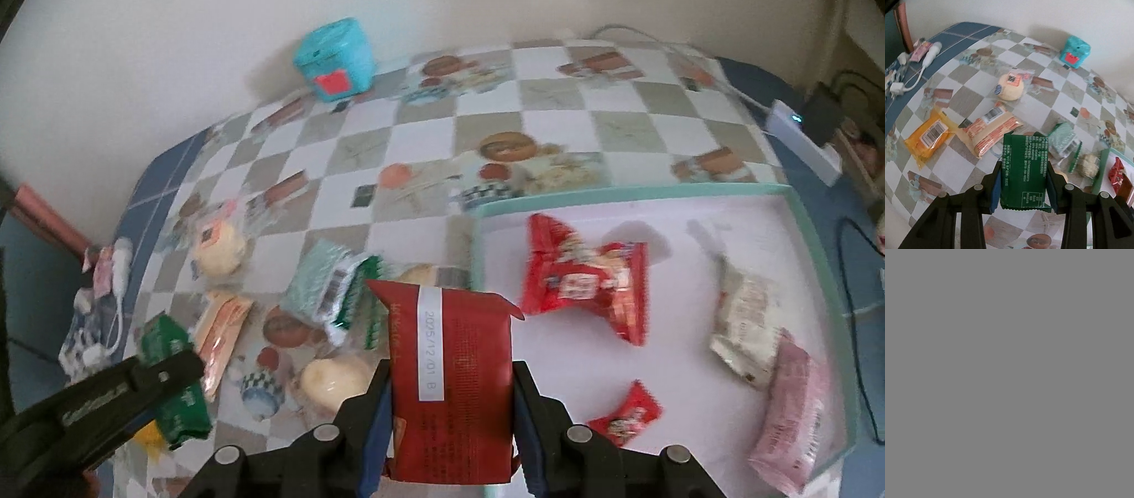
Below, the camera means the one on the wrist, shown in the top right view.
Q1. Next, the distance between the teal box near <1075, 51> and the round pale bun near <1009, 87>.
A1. Roughly 0.248m in a straight line.

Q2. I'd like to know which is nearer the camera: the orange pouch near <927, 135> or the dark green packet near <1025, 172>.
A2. The dark green packet, by the look of it.

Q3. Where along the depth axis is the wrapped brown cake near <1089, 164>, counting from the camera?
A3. About 0.191m from the camera.

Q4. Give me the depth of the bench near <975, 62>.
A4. The depth is 0.298m.

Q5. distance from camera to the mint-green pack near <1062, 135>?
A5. The camera is 0.205m from the mint-green pack near <1062, 135>.

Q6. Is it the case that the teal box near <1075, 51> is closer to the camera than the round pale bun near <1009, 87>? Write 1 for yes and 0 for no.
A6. 0

